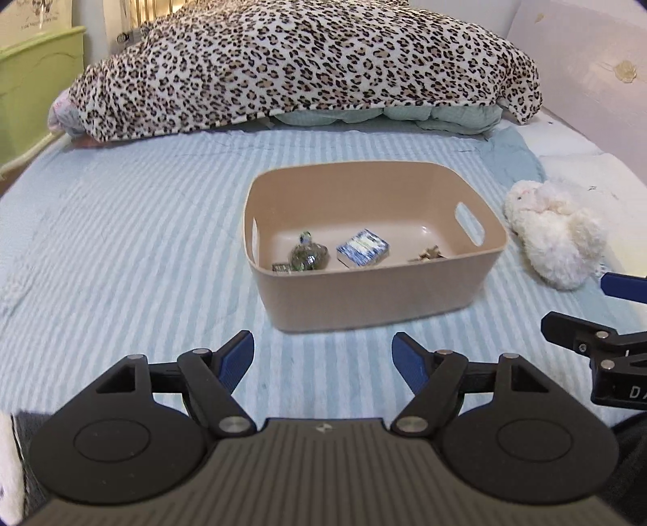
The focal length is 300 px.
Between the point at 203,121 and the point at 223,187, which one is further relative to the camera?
the point at 203,121

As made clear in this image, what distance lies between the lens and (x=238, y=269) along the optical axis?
0.408 metres

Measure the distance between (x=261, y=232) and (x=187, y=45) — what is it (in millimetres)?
644

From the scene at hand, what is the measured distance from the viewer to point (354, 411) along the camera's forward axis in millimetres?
285

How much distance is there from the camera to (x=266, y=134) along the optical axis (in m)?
0.706

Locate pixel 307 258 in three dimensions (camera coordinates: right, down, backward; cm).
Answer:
(-2.3, -0.7, -41.1)

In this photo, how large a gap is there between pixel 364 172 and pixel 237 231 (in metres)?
0.214

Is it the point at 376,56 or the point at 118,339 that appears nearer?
the point at 118,339

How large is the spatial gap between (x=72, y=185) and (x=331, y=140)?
0.687 metres

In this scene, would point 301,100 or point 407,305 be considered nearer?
point 407,305

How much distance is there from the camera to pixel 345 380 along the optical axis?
0.309m

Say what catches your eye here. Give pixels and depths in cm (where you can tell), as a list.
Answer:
- tan bin (376, 291): 29.2 cm
- dark green pouch (307, 255): 41.5 cm
- blue-and-white box (363, 253): 41.3 cm
- small dark packet (282, 268)

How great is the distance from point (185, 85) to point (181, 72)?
46 mm

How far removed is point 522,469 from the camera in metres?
0.039

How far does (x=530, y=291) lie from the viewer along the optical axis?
39.3 centimetres

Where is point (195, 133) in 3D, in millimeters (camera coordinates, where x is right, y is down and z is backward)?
(-346, -350, -708)

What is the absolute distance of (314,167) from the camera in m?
0.403

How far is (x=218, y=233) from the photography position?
17.89 inches
